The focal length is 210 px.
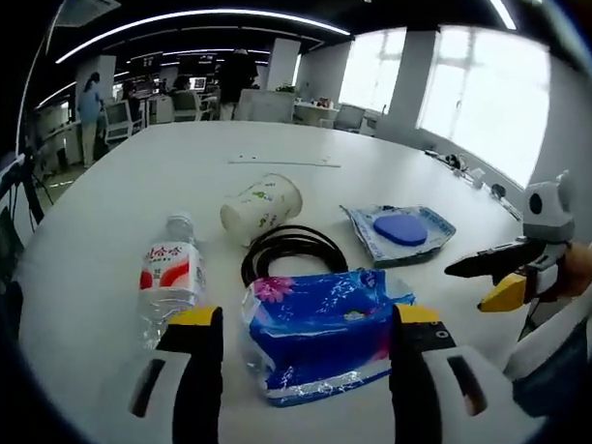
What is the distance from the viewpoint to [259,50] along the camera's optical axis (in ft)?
14.125

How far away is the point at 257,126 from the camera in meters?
0.821

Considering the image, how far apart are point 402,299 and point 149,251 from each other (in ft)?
0.718

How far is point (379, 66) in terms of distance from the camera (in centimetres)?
271.0

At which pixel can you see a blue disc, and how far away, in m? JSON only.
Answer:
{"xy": [402, 230], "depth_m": 0.288}

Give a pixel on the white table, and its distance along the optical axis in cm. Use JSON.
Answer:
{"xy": [184, 173], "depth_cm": 36.7}

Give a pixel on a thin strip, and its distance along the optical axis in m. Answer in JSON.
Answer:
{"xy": [285, 162], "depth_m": 0.478}

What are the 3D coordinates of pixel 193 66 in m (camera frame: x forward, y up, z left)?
(2.191, 2.408, 1.641)

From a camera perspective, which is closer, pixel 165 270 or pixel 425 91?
pixel 165 270

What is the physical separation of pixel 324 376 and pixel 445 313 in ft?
0.565

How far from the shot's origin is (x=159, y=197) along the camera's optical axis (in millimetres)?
287

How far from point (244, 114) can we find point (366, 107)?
288.1 centimetres

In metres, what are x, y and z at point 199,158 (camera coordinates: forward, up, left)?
(0.442, 0.154, 0.236)

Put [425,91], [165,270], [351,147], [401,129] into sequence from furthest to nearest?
1. [401,129]
2. [425,91]
3. [351,147]
4. [165,270]

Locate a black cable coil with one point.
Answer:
[293,251]

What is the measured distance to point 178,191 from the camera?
0.311m

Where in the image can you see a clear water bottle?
[170, 279]

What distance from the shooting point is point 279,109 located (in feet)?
4.857

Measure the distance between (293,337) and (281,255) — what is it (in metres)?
0.117

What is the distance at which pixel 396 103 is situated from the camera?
99.59 inches

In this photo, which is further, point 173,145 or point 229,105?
point 229,105

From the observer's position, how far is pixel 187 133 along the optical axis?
2.084 feet

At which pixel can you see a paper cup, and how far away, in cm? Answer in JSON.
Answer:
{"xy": [261, 208], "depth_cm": 21.6}
